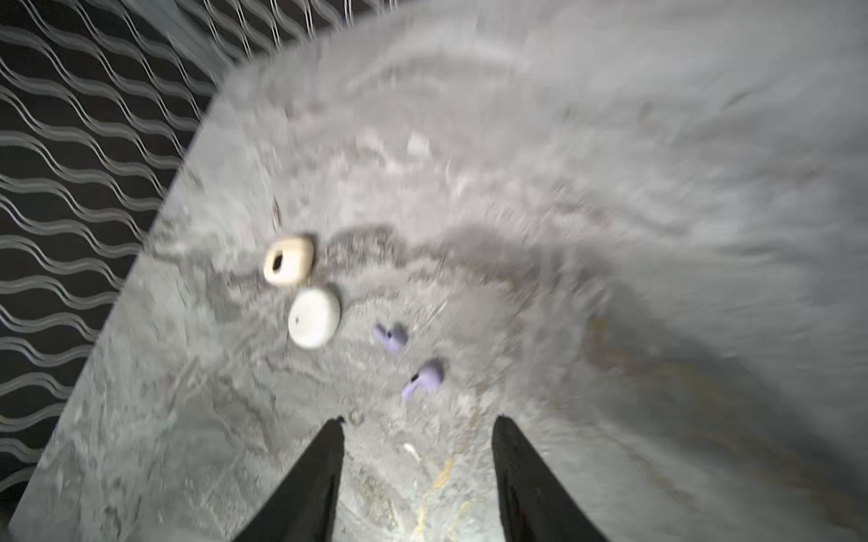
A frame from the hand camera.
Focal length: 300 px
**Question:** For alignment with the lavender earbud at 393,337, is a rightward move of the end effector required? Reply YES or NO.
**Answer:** NO

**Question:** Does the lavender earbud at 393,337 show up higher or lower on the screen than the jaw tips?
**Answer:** higher

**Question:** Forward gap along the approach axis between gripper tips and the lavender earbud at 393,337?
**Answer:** approximately 11.9 centimetres

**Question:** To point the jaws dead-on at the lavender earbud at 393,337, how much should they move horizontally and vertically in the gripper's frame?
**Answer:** left: 1.7 centimetres, then down: 6.2 centimetres

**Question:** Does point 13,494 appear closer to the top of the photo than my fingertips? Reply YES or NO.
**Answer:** NO

